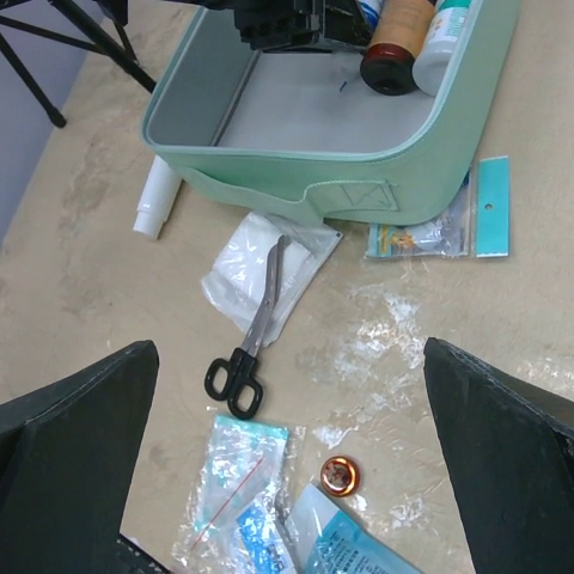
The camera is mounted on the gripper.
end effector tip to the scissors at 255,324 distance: 22.9 cm
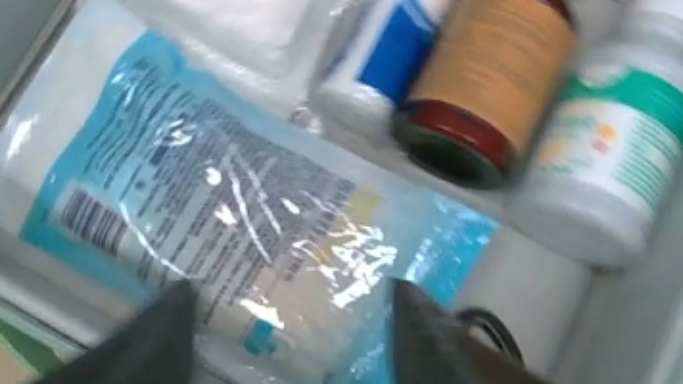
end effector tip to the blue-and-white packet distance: 12.0 cm
